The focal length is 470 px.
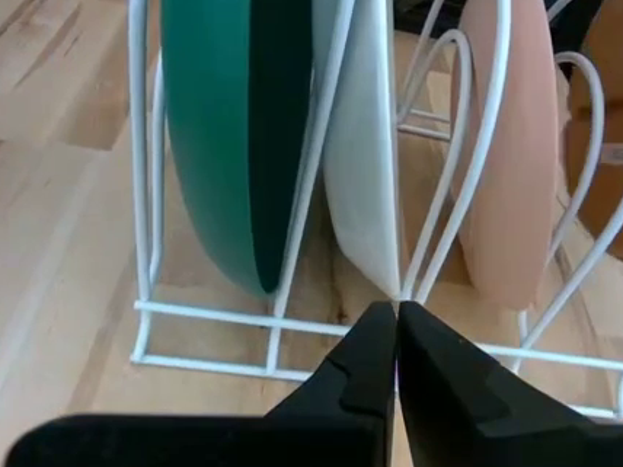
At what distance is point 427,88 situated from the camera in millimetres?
497

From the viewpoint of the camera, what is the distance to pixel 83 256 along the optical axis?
0.984 feet

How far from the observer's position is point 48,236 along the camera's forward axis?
305mm

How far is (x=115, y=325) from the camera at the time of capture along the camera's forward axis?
0.274 m

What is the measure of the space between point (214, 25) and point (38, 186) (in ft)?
0.790

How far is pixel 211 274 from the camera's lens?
1.013ft

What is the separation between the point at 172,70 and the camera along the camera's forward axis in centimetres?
15.4

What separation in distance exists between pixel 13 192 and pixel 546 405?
0.351 meters

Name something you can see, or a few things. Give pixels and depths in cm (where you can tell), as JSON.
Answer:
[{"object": "white round plate", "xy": [355, 150]}, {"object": "dark green round plate", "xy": [229, 122], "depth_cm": 15.9}, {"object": "salmon pink round plate", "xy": [513, 137]}]

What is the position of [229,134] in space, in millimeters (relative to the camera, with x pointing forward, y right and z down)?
(161, -27, -33)

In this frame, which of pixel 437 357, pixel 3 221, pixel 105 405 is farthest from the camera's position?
pixel 3 221

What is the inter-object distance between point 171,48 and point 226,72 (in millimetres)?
19

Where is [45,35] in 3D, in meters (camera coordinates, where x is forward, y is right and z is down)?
(0.443, -0.241, -0.180)

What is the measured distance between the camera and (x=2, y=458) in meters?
0.222

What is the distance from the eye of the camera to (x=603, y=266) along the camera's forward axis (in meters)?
0.373

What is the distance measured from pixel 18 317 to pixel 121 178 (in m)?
0.121

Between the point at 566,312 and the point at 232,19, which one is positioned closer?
the point at 232,19

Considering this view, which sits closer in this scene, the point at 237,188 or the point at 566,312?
the point at 237,188
